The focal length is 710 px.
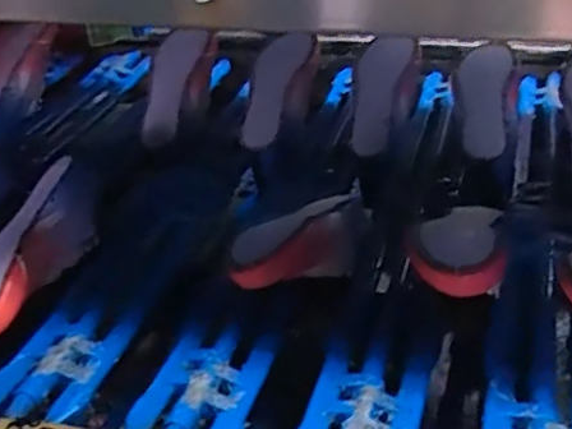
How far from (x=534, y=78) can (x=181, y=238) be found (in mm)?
585

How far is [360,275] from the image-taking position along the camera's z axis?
736 millimetres

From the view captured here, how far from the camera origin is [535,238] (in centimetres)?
75.8

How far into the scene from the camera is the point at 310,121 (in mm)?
1014

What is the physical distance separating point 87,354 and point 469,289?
35.3 cm

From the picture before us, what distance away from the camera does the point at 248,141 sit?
2.939ft

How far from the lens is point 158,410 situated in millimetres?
601

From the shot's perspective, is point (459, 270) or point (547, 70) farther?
point (547, 70)

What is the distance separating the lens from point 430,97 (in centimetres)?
102.4

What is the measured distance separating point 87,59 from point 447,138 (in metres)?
0.652

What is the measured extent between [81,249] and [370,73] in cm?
40.8

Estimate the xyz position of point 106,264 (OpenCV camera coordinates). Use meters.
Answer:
(-0.191, 0.054, 0.768)

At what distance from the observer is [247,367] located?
63.5cm

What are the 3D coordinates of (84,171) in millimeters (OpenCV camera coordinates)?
(-228, -48, 816)

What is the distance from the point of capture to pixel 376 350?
63.5cm

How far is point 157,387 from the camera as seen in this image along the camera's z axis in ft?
2.030

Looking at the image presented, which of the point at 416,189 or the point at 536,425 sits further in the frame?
the point at 416,189

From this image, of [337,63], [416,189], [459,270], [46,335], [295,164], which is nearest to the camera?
[459,270]

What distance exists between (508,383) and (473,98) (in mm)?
378

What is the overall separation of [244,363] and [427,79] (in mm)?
592

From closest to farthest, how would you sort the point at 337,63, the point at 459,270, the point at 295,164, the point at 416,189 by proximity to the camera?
the point at 459,270, the point at 416,189, the point at 295,164, the point at 337,63

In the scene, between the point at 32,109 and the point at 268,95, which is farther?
the point at 32,109

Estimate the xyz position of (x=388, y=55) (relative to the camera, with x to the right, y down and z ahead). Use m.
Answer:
(0.129, -0.199, 0.890)
